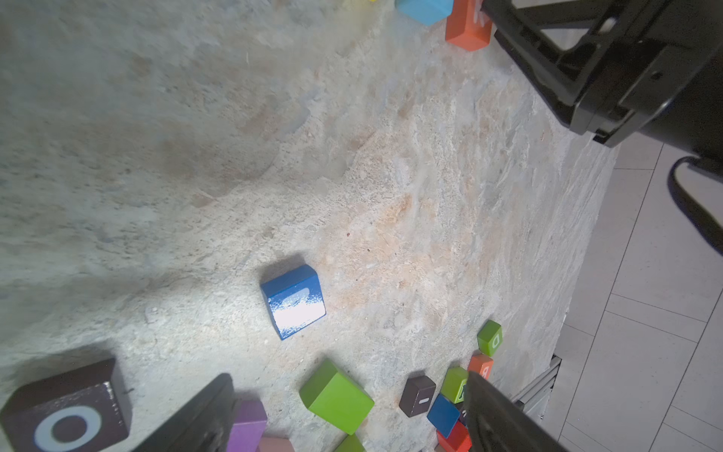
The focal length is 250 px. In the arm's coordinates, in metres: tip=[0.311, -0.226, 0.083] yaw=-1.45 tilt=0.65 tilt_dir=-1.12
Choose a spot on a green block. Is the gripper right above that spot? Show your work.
Green block: pixel (336, 394)
Going straight down, the gripper lands at: (293, 313)
Offset right in the image ≈ 0.028 m
Offset up in the image ≈ -0.070 m
Image right, in the arm's axes = (cos(yaw), sin(yaw)) = (cos(-1.45), sin(-1.45)) = (0.121, -0.993)
Image up, in the arm's axes = (-sin(yaw), cos(yaw)) = (0.993, 0.121)
Move = offset right · image right + offset up · image up = 0.028 · (0.121, -0.993) + (-0.070) · (0.993, 0.121) = (-0.066, -0.036) m
Target = tip + move = (0.311, -0.226) + (-0.066, -0.036) = (0.245, -0.262) m
Length of the move = √((-0.066)² + (-0.036)²) = 0.075 m
Lined up (within 0.02 m)? 0.075 ≥ 0.02, so no
